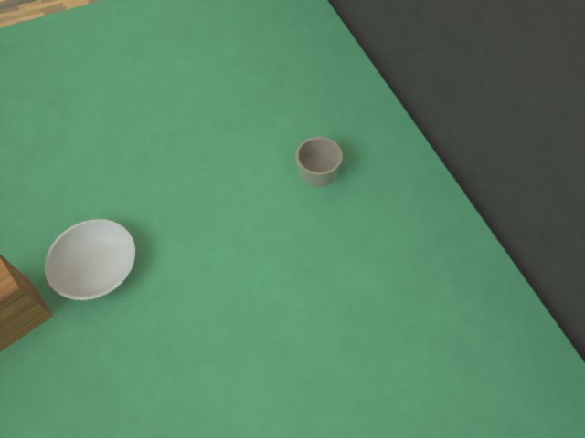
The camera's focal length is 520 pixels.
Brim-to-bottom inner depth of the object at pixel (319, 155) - 1.0 inches
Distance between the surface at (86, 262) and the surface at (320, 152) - 10.9 inches
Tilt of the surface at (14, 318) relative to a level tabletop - 90 degrees
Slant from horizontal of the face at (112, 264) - 0 degrees
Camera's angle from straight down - 30 degrees
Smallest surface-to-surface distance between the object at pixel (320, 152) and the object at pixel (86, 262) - 7.4 inches
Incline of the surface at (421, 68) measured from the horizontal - 90 degrees
